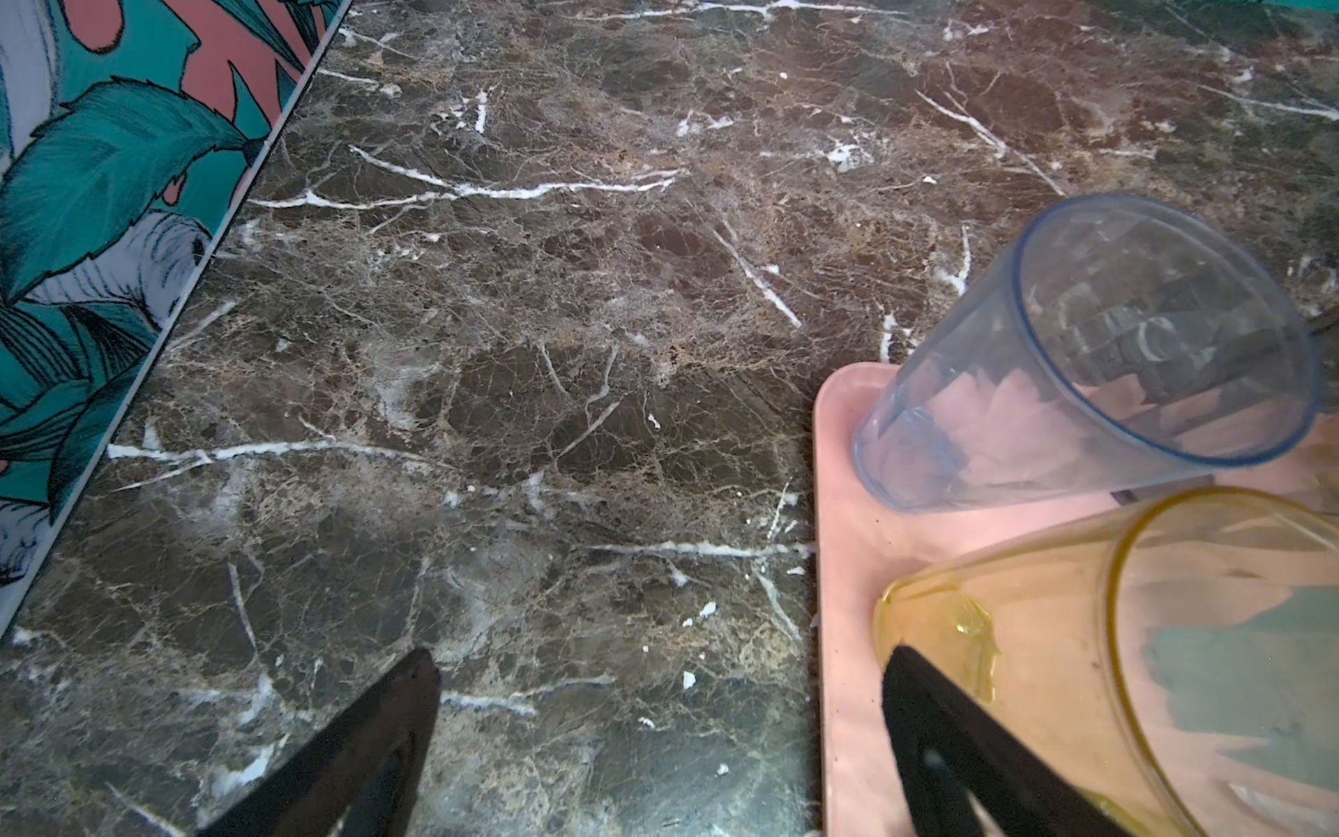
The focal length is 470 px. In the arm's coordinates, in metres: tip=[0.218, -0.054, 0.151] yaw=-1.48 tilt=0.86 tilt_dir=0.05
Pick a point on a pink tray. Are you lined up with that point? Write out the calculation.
Pink tray: pixel (876, 545)
Going straight down, the gripper lands at: (635, 640)
Error right in the picture ≈ 0.125 m
Error up in the picture ≈ 0.041 m
Picture right, in the arm's axes = (cos(yaw), sin(yaw)) = (cos(-1.48), sin(-1.48)) = (0.091, -0.996)
Picture up, in the arm's axes = (-sin(yaw), cos(yaw)) = (0.996, 0.091)
Move = error right · picture right + error up · picture up = 0.125 · (0.091, -0.996) + 0.041 · (0.996, 0.091) = (0.052, -0.121) m
Target = tip + move = (0.218, -0.054) + (0.052, -0.121) = (0.270, -0.175) m
Length of the move = √(0.052² + (-0.121)²) = 0.132 m
Lined up (within 0.02 m)? 0.132 ≥ 0.02, so no
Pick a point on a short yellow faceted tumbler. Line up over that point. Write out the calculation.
Short yellow faceted tumbler: pixel (1109, 675)
Going straight down, the gripper lands at: (635, 640)
Error right in the picture ≈ 0.098 m
Error up in the picture ≈ -0.001 m
Picture right, in the arm's axes = (cos(yaw), sin(yaw)) = (cos(-1.48), sin(-1.48)) = (0.091, -0.996)
Picture up, in the arm's axes = (-sin(yaw), cos(yaw)) = (0.996, 0.091)
Move = error right · picture right + error up · picture up = 0.098 · (0.091, -0.996) + (-0.001) · (0.996, 0.091) = (0.008, -0.098) m
Target = tip + move = (0.218, -0.054) + (0.008, -0.098) = (0.226, -0.152) m
Length of the move = √(0.008² + (-0.098)²) = 0.098 m
Lined up to begin with (within 0.02 m)? 0.098 ≥ 0.02, so no
